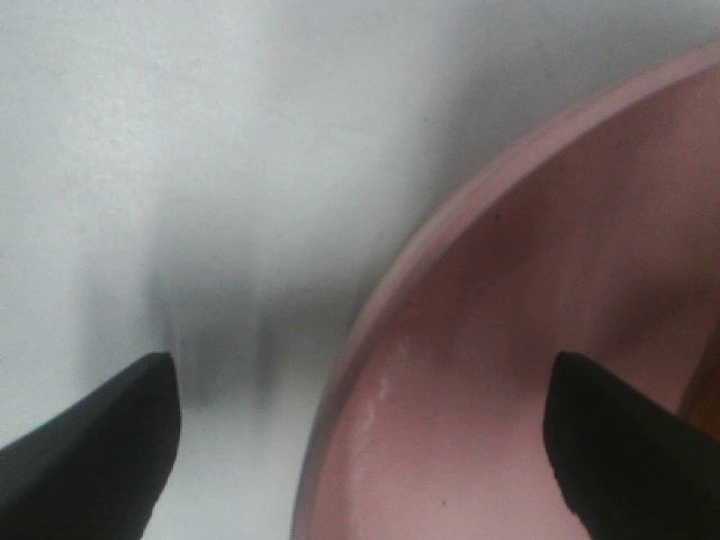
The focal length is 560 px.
Is the pink plate at pixel (473,372) to your left, gripper-wise?
No.
